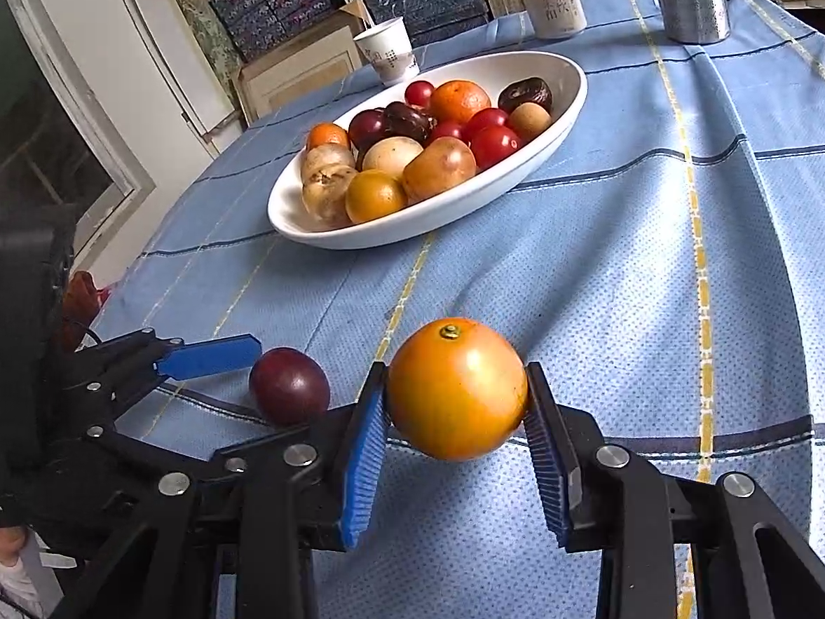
What depth does the camera see the orange seen at [456, 389] at? No need to be exact.
4 in.
How far does the camera sit from the plum seen at [287, 383]? No need to be exact.
7 in.
